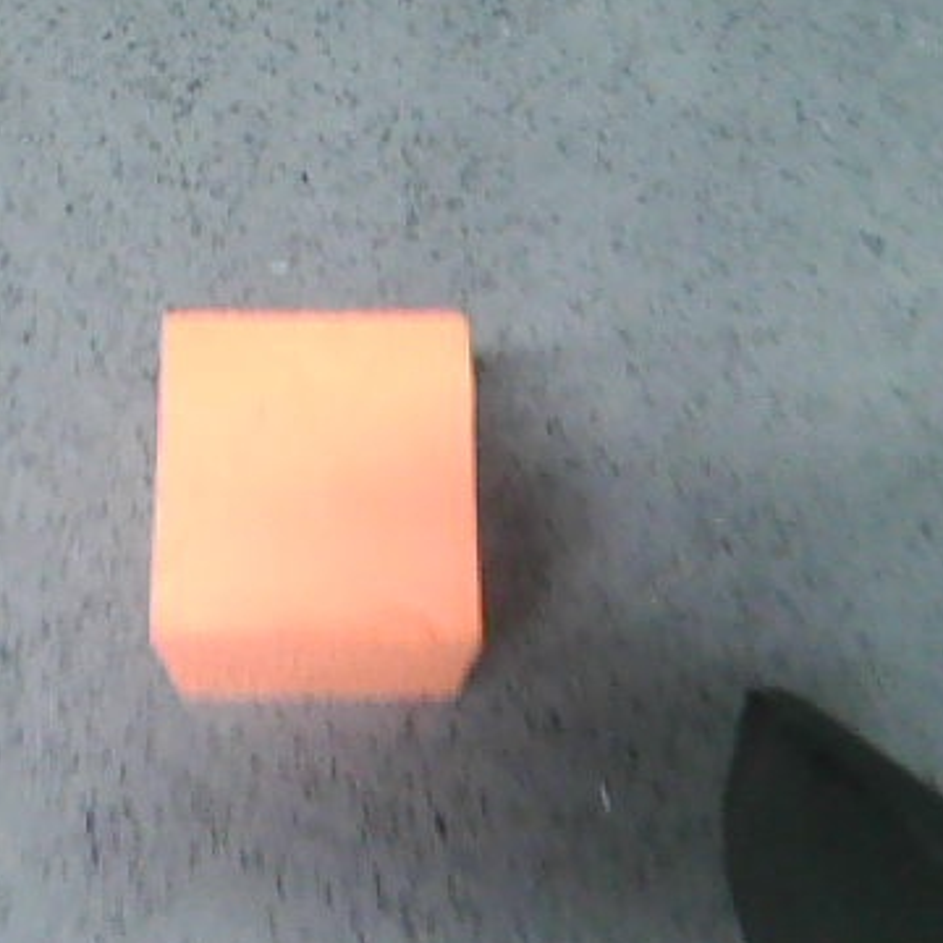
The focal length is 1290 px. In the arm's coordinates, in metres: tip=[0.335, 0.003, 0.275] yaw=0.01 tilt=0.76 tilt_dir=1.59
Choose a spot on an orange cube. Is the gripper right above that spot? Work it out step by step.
Orange cube: pixel (318, 430)
Spot straight below the gripper: (346, 909)
Gap right in the picture ≈ -0.003 m
Gap up in the picture ≈ 0.080 m
Picture right, in the arm's axes = (cos(yaw), sin(yaw)) = (cos(0.01), sin(0.01)) = (1.000, 0.010)
Picture up, in the arm's axes = (-sin(yaw), cos(yaw)) = (-0.010, 1.000)
Move = gap right × picture right + gap up × picture up = -0.003 × (1.000, 0.010) + 0.080 × (-0.010, 1.000) = (-0.004, 0.080) m
Target = tip + move = (0.335, 0.003) + (-0.004, 0.080) = (0.331, 0.083) m
Length of the move = √((-0.004)² + 0.080²) = 0.080 m
Lined up (within 0.02 m)? 0.080 ≥ 0.02, so no
